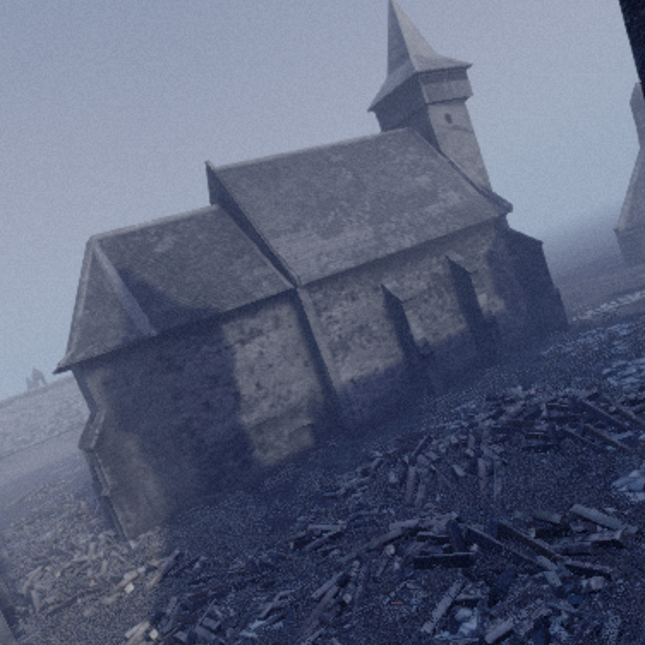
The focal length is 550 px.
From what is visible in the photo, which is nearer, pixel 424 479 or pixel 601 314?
pixel 424 479

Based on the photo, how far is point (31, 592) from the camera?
16.8m

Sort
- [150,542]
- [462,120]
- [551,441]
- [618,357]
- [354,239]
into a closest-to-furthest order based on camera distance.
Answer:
1. [551,441]
2. [150,542]
3. [618,357]
4. [354,239]
5. [462,120]

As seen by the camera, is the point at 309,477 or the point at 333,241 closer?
the point at 309,477

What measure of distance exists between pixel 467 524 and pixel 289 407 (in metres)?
12.0

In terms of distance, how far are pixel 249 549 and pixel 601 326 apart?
2099 cm

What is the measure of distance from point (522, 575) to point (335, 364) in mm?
14328

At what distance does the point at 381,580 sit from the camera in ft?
34.6

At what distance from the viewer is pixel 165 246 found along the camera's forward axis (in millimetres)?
23485

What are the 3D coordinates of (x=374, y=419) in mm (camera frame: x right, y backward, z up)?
(2307, -23682, -4312)

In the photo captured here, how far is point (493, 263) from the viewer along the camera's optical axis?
28712mm

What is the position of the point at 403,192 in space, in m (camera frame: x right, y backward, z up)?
(4.10, -28.46, 6.33)

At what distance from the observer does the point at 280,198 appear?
85.0 ft

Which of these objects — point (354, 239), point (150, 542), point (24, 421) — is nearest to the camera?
point (150, 542)

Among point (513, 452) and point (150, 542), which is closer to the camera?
point (513, 452)

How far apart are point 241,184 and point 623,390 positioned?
17856 millimetres

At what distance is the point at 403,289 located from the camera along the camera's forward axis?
24.8 meters

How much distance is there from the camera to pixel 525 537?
388 inches

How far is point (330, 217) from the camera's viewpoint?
85.2ft

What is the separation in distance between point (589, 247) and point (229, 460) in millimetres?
70861

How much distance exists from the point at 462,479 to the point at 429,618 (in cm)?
520

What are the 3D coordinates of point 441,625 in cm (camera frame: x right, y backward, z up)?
(197, -850, -499)

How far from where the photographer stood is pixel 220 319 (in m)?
21.7
